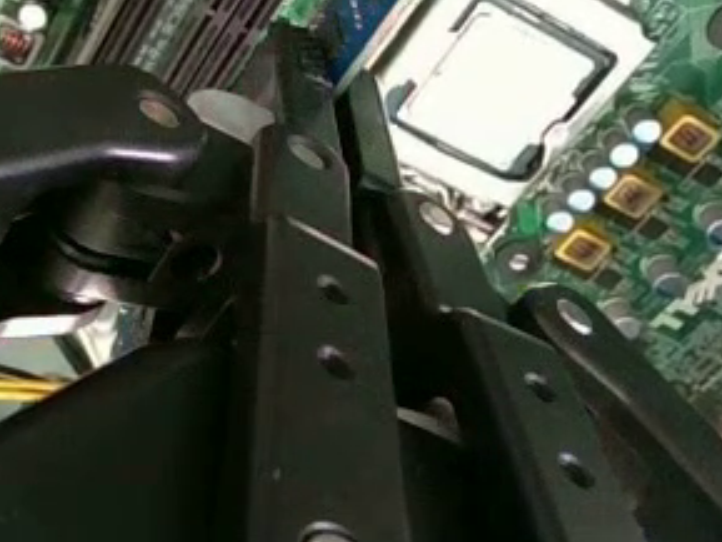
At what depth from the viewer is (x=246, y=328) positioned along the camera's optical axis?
0.292 ft

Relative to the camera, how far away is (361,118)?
0.150 m

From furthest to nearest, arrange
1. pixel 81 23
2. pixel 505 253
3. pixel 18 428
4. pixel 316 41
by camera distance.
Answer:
pixel 505 253, pixel 81 23, pixel 316 41, pixel 18 428

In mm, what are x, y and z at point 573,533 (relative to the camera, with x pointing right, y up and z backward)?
(16, -20, -83)

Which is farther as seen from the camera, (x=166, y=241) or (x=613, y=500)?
(x=166, y=241)

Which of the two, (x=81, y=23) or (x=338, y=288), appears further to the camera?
(x=81, y=23)

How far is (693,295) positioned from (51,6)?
176 millimetres

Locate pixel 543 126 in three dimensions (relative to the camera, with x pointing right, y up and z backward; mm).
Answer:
(40, 33, -225)

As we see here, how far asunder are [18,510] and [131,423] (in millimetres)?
14

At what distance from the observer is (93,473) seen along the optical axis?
7.3cm

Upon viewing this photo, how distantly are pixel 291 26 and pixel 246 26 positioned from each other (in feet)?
0.129

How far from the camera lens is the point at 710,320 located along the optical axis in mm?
273

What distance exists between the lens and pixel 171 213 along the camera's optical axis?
0.368 feet

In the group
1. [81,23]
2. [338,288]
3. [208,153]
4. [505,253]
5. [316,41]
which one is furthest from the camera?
[505,253]

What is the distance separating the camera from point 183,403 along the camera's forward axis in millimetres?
84

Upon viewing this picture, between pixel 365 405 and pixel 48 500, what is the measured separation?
0.091ft

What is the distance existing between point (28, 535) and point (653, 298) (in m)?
0.224

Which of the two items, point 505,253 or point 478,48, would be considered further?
point 505,253

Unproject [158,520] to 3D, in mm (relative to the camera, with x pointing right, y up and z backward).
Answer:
(-15, -18, -73)

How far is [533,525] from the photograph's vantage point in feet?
0.274

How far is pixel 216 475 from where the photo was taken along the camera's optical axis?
8.0 centimetres

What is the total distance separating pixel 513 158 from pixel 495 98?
0.056 feet

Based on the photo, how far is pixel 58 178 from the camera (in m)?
0.099
